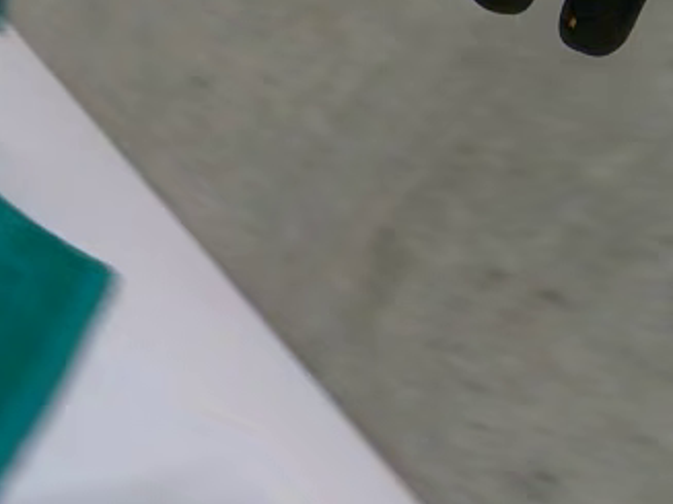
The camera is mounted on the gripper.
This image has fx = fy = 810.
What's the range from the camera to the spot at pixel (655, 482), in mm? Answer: 520 mm.
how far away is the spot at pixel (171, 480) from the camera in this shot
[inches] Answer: 14.8 in.
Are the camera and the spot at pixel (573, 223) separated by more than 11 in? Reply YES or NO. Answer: YES.
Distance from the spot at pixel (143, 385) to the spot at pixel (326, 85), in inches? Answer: 12.5 in.
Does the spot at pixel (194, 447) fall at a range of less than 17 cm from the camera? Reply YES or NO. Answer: NO.
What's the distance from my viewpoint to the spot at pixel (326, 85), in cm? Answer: 65.0 cm.
